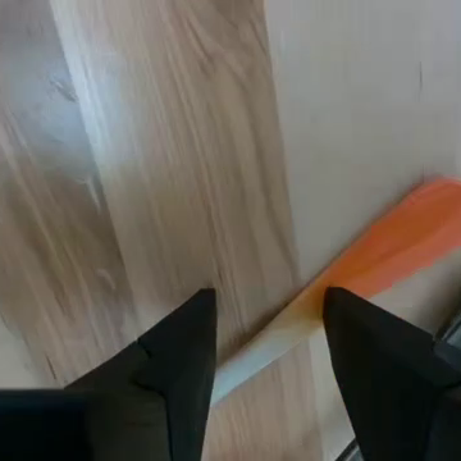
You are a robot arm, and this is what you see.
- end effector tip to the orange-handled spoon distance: 45 millimetres
